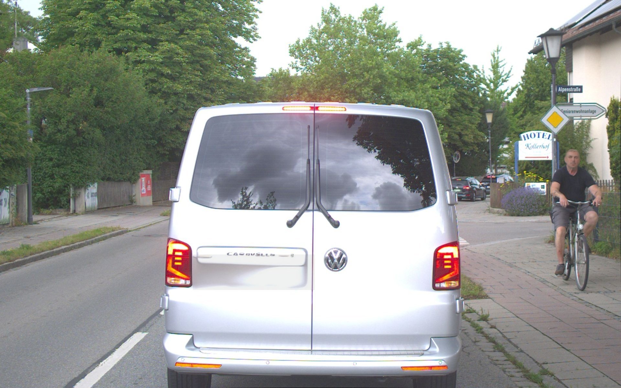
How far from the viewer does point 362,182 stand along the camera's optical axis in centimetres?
646

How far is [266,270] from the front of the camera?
6.40m

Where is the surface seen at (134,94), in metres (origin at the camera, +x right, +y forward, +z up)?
(-6.01, 38.33, 3.27)

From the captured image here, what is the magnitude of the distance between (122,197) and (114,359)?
35155 mm

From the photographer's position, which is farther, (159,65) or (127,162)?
(159,65)

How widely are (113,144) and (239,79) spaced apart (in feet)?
43.8

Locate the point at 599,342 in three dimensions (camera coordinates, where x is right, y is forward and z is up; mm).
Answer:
(2599, 9909, -1357)

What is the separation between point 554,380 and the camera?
8284mm

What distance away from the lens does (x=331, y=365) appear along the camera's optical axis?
6.32 meters

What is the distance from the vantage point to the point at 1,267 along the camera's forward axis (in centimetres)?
1695

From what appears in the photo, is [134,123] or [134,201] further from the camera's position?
[134,201]

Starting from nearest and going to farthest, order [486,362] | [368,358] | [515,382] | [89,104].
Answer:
[368,358]
[515,382]
[486,362]
[89,104]

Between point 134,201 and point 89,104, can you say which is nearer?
point 89,104

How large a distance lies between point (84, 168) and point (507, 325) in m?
28.5

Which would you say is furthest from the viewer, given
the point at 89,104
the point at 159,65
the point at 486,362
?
the point at 159,65

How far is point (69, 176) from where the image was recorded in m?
37.8

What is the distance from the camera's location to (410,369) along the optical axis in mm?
6310

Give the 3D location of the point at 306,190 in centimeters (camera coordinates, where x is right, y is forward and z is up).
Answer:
(-1, 642, -1)

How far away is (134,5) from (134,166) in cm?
906

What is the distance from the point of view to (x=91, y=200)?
1518 inches

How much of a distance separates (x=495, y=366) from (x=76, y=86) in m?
31.0

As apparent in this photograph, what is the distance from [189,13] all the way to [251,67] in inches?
166

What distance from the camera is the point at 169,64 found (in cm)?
4911
